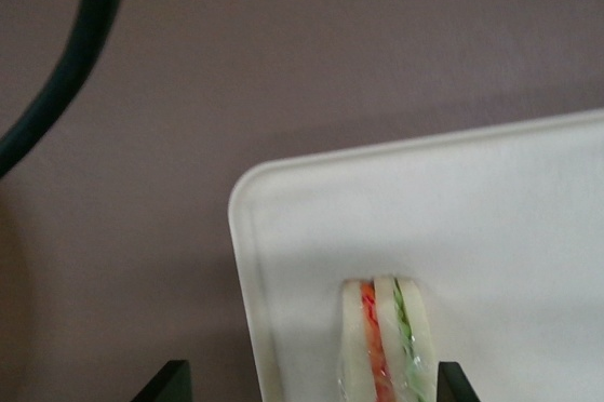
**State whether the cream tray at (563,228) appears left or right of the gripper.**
Right

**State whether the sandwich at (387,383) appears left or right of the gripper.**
Right

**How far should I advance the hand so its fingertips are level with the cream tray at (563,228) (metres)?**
0.098 metres

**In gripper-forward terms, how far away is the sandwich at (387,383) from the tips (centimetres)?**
3.1 centimetres

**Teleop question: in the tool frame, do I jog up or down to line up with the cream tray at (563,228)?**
Up

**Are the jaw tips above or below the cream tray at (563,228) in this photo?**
Below

